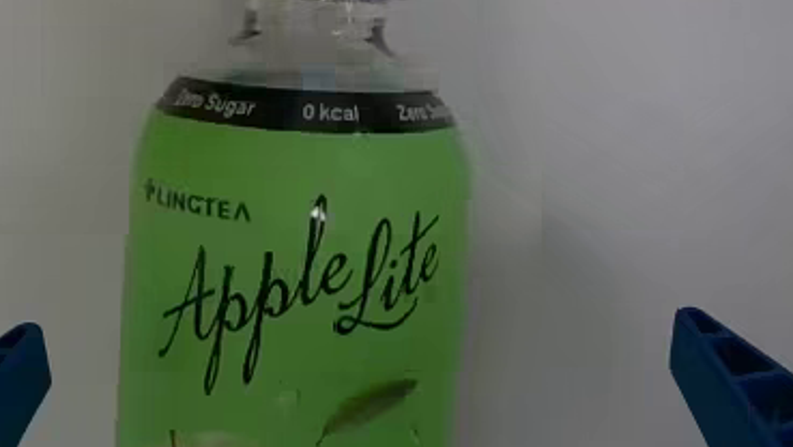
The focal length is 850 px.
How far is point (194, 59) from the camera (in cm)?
18.7
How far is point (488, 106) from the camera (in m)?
0.187
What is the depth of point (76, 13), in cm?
18.8
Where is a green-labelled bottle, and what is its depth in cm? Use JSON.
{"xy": [286, 375], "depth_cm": 12.9}
